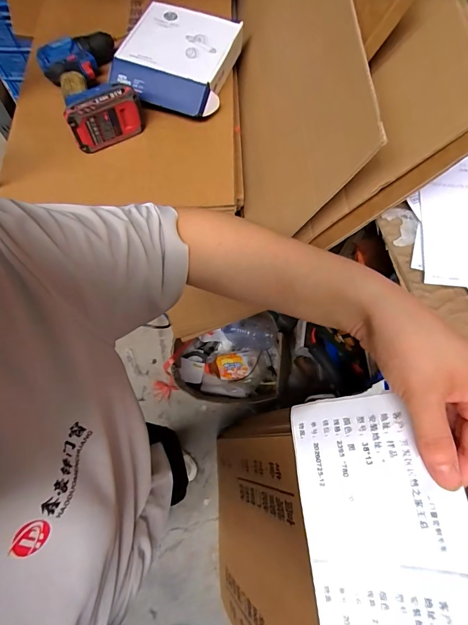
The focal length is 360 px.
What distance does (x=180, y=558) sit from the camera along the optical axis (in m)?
1.22

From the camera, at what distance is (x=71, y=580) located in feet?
0.81

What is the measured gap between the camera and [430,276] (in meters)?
0.42

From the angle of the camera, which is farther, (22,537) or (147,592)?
(147,592)

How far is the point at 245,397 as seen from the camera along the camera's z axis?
124.6cm

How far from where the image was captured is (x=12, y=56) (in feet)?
5.38

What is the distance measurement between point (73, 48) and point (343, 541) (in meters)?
0.82

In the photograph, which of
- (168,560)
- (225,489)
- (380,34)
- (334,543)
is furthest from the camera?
(168,560)

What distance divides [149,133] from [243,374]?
31.81 inches

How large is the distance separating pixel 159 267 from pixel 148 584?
1.32m

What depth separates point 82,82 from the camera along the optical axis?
609mm

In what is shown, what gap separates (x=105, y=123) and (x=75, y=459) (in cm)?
54.8

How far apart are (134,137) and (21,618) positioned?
652 mm

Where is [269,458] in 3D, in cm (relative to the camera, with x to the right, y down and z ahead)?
(7.0, 30.4, 75.6)

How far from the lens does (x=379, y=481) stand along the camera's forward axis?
23.9cm

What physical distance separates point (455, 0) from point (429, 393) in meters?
0.42

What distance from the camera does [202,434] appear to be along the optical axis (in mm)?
1354

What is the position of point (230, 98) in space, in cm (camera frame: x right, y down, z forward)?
(-0.9, -40.9, 68.3)

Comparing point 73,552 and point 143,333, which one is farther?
point 143,333

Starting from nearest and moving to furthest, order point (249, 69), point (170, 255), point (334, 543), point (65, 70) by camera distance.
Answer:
point (334, 543) < point (170, 255) < point (65, 70) < point (249, 69)

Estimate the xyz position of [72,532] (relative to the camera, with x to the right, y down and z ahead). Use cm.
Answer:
(-11.2, 15.1, 24.4)

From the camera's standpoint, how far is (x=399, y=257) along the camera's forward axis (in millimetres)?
449
